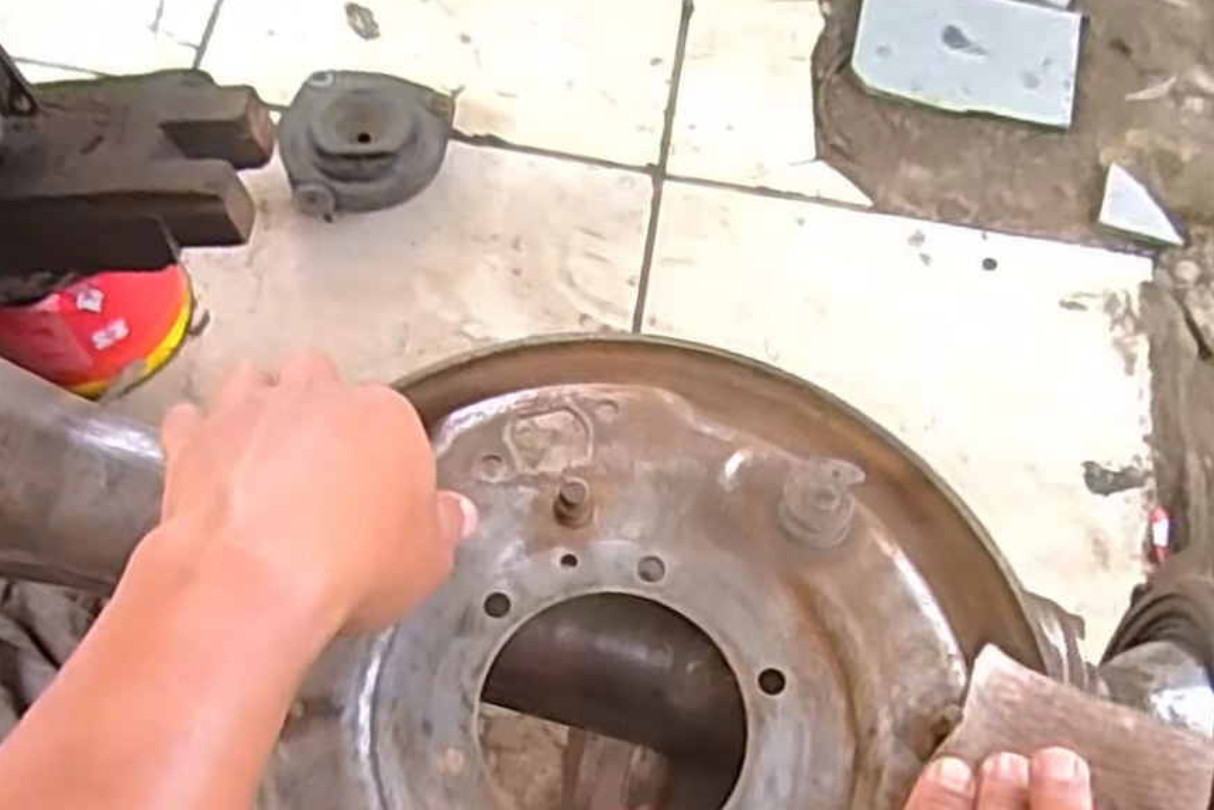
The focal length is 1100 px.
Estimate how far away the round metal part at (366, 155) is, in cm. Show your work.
Edge pixels: (277, 140), (449, 140)
Real size ≈ 14.0 cm
Size in the image = 449 - 277 = 172 px
Depth = focal length * real size / size in the image = 1100 * 14.0 / 172 = 89.5 cm
